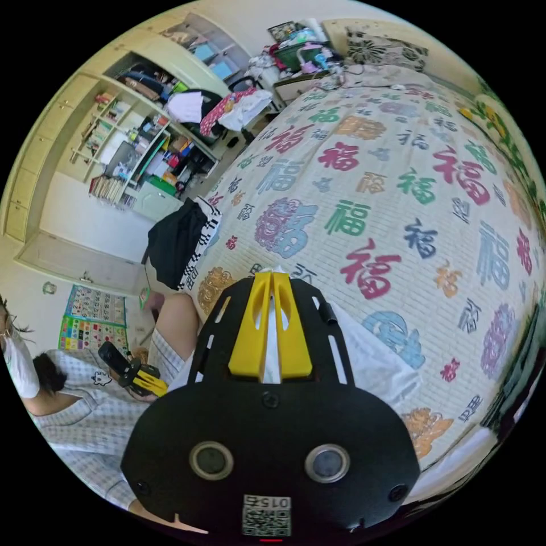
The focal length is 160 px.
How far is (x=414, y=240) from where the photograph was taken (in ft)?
0.827

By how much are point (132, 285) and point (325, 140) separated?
9.080ft

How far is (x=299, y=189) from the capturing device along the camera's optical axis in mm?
435

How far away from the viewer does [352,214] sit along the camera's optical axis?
1.107ft

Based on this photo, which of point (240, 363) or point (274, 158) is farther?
point (274, 158)

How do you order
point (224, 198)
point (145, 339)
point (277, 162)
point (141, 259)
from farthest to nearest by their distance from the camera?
point (141, 259) → point (145, 339) → point (224, 198) → point (277, 162)

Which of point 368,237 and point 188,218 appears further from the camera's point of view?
point 188,218

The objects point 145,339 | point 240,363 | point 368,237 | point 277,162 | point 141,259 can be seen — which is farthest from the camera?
point 141,259

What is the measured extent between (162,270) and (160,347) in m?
0.308

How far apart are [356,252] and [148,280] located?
285.2cm

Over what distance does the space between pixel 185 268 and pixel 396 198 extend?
0.740 m

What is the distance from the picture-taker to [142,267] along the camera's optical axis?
2321 millimetres

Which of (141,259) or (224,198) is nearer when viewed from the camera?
(224,198)

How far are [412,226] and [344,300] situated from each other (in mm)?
225

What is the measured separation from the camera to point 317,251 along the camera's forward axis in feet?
1.197

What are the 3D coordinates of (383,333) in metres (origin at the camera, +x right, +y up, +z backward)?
(0.214, -0.110, -0.253)

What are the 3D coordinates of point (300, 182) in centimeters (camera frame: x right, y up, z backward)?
(8.8, 28.8, -44.0)

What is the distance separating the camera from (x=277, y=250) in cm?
42.2

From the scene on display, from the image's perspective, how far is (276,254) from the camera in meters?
0.421

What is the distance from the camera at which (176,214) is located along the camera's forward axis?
1.820ft

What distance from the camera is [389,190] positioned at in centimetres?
29.6

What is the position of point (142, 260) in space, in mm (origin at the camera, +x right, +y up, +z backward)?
(-2314, 286, -2307)

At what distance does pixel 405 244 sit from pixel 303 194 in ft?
0.986
